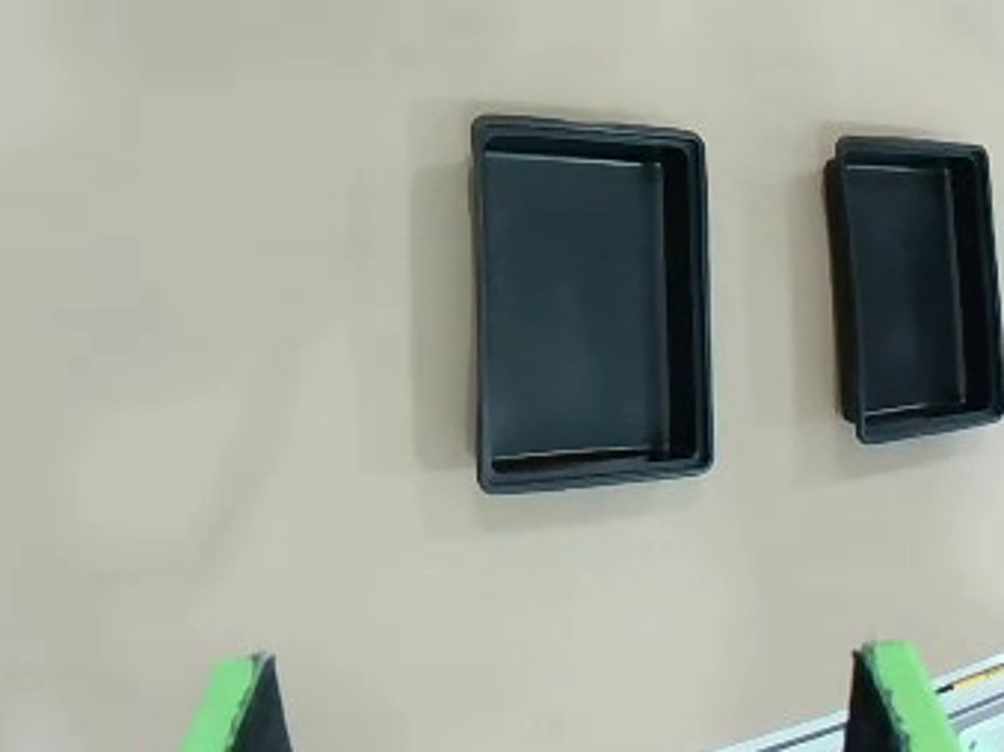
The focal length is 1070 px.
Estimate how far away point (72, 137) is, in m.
0.46
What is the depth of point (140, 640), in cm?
47.8
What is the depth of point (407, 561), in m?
0.54
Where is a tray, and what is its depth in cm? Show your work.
Pixel: (910, 211)
Edges: (905, 139), (925, 434)
Size in pixels = √((925 - 905)² + (434 - 139)²) = 296 px
Real size ≈ 19.0 cm
Distance = focal length · real size / size in pixels = 1070 · 19.0 / 296 = 68.7 cm
